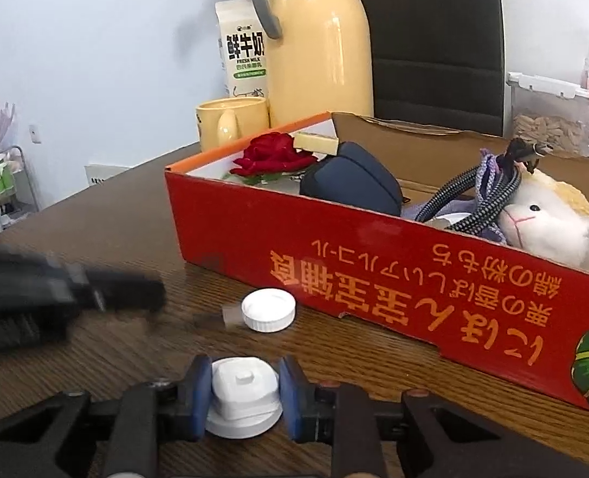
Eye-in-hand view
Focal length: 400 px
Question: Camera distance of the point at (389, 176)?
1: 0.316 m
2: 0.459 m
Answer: 1

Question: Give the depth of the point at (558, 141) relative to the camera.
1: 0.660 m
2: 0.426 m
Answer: 2

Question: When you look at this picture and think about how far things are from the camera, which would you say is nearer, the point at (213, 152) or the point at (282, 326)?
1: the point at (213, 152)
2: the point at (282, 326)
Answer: 2

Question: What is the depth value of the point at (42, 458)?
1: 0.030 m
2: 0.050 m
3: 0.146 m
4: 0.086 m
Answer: 2

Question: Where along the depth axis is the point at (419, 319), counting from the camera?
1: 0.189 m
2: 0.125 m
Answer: 1

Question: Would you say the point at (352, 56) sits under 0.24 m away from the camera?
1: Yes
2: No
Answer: 2

